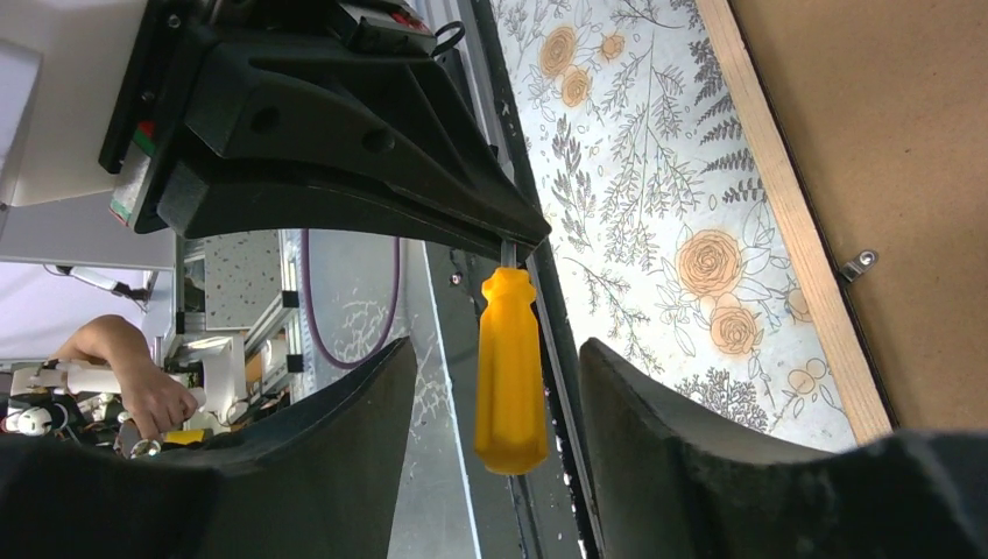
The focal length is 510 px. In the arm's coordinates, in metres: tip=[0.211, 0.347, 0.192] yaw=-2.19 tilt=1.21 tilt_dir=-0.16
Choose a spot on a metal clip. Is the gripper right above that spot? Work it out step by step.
Metal clip: at (852, 270)
Going straight down, the gripper lands at: (765, 344)
Error right in the picture ~ 0.045 m
Error up in the picture ~ 0.033 m
Picture right, in the arm's axes = (cos(yaw), sin(yaw)) = (cos(-2.19), sin(-2.19)) = (-0.580, -0.814)
Picture up, in the arm's axes = (-sin(yaw), cos(yaw)) = (0.814, -0.580)
Move = error right * picture right + error up * picture up = 0.045 * (-0.580, -0.814) + 0.033 * (0.814, -0.580) = (0.001, -0.056) m
New position = tip + move = (0.211, 0.347) + (0.001, -0.056) = (0.212, 0.291) m
Length of the move = sqrt(0.001**2 + (-0.056)**2) = 0.056 m
Lined up (within 0.02 m)? 0.056 >= 0.02, so no
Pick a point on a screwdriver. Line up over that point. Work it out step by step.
Screwdriver: at (513, 433)
Going straight down, the gripper lands at: (765, 344)
Error right in the picture ~ 0.025 m (as if seen from straight overhead; perspective puts the point's pixel left of the landing spot)
Error up in the picture ~ -0.020 m
Picture right, in the arm's axes = (cos(yaw), sin(yaw)) = (cos(-2.19), sin(-2.19)) = (-0.580, -0.814)
Picture up, in the arm's axes = (-sin(yaw), cos(yaw)) = (0.814, -0.580)
Move = error right * picture right + error up * picture up = 0.025 * (-0.580, -0.814) + (-0.020) * (0.814, -0.580) = (-0.031, -0.009) m
New position = tip + move = (0.211, 0.347) + (-0.031, -0.009) = (0.180, 0.338) m
Length of the move = sqrt((-0.031)**2 + (-0.009)**2) = 0.032 m
Lined up before the move (within 0.02 m)? 0.032 >= 0.02, so no
